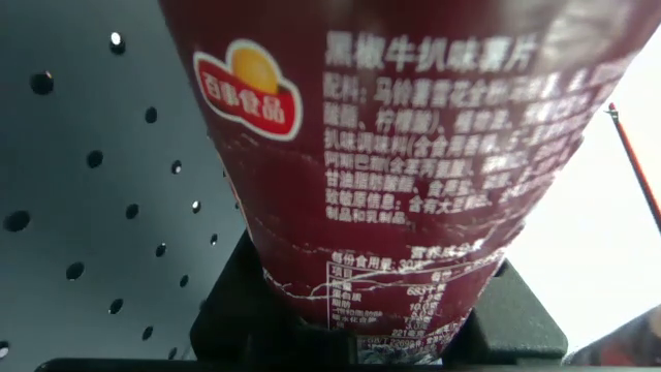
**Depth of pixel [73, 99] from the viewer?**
90 millimeters

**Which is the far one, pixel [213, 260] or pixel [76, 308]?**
pixel [213, 260]

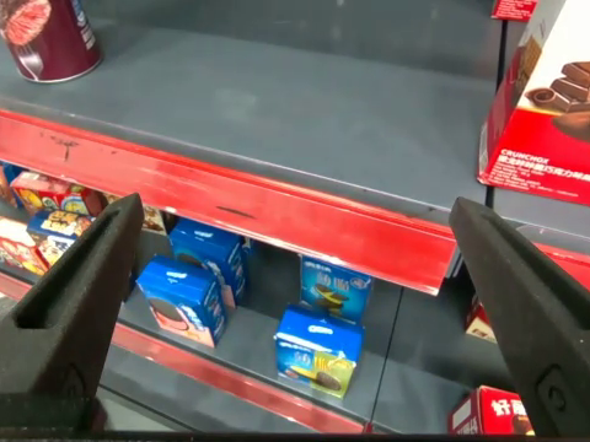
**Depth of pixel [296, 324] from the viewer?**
477 millimeters

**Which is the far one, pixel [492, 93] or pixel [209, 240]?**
pixel [209, 240]

